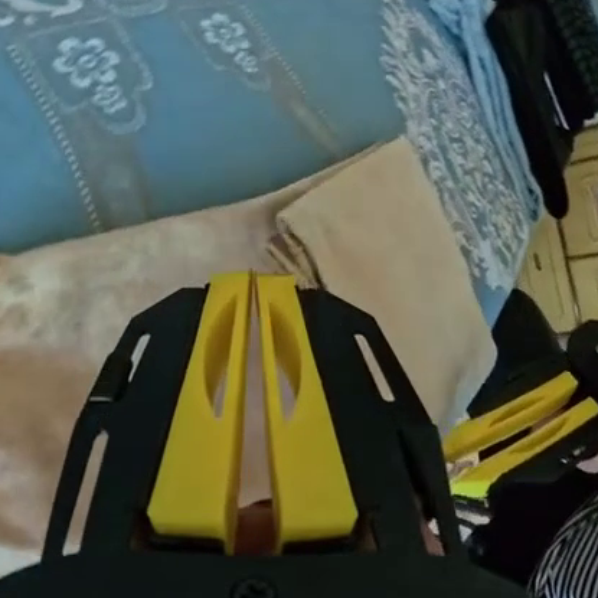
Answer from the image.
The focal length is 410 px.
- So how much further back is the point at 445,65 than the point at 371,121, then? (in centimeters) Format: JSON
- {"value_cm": 20.9}
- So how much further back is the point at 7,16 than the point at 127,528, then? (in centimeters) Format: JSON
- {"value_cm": 16.0}
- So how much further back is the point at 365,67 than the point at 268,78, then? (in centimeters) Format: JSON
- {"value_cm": 12.3}
